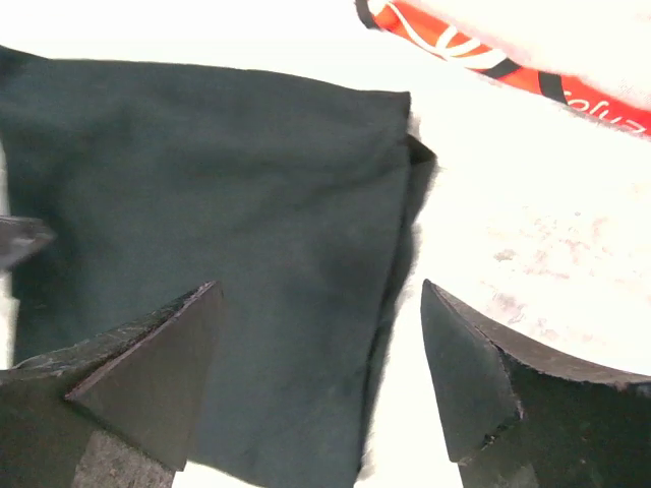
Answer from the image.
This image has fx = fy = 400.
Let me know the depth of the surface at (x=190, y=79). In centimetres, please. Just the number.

21.3

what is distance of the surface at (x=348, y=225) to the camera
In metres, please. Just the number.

0.211

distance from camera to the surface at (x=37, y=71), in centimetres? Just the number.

24.1

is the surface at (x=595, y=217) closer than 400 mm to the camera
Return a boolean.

true

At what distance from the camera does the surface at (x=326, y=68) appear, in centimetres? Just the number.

20.5

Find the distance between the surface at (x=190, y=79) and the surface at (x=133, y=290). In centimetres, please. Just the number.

12.9

